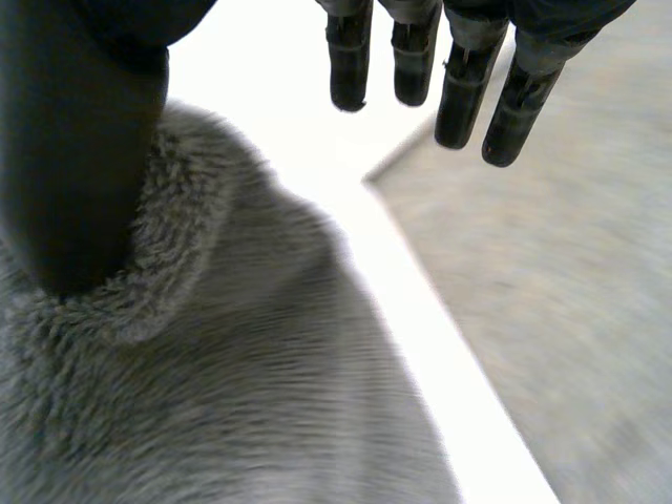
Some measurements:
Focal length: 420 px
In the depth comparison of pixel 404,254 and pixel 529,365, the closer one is pixel 529,365.
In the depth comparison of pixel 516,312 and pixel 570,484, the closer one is pixel 570,484.
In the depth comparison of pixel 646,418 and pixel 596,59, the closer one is pixel 646,418.
